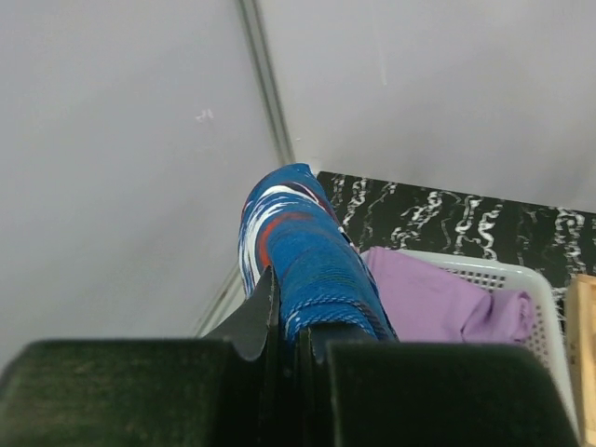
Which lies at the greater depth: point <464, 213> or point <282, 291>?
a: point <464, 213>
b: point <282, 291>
a
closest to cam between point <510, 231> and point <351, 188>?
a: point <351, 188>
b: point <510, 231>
b
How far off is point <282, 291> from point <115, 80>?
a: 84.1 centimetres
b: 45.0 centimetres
b
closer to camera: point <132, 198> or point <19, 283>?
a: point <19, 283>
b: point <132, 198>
a
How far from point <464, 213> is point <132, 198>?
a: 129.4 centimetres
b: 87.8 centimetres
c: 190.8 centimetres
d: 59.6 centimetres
d
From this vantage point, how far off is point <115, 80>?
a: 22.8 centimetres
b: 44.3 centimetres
b
